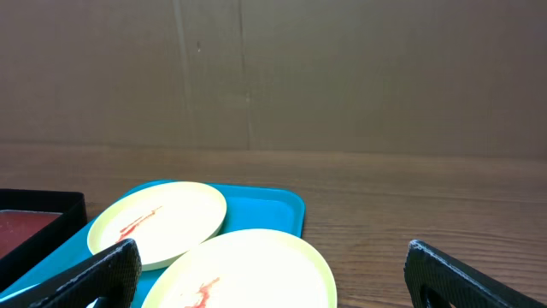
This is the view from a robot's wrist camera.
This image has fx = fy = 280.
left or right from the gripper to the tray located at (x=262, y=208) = Left
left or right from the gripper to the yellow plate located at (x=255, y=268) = Left
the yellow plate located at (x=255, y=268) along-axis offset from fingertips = 6.2 in
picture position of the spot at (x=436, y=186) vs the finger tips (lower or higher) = Higher
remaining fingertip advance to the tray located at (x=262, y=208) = 11.1 in
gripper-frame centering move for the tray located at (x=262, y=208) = 0.6 in left / 7.2 in down
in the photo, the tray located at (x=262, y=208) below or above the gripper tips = Above
